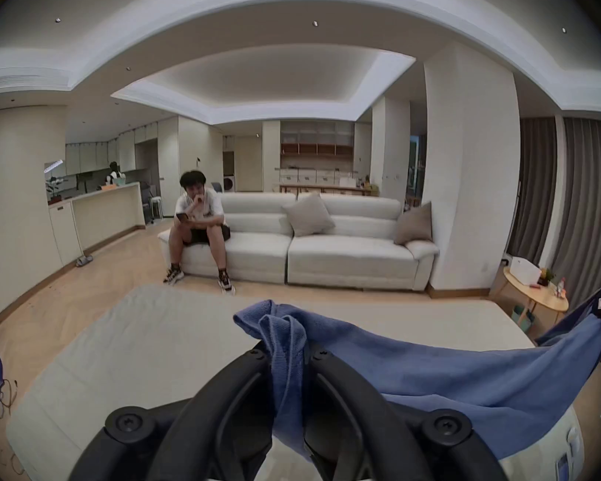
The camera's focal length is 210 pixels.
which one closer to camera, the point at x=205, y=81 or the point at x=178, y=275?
The point at x=178, y=275.
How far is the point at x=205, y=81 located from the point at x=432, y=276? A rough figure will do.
4.2 m.
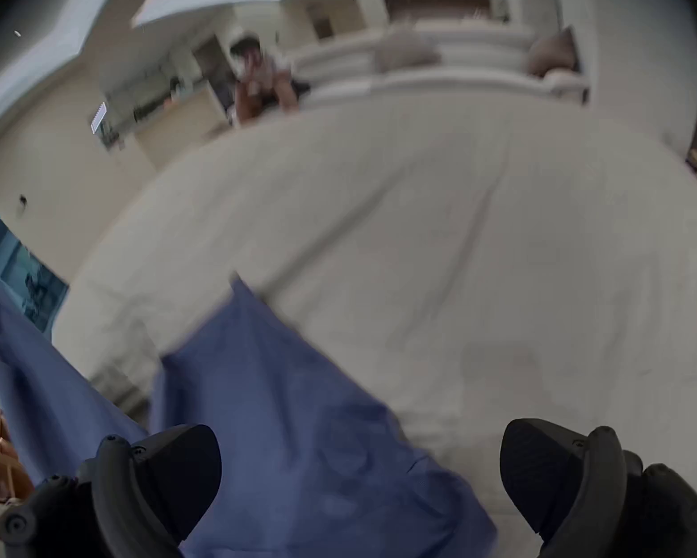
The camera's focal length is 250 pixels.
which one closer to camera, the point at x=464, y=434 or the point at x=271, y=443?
The point at x=464, y=434.
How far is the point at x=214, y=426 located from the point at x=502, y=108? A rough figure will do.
0.7 m.
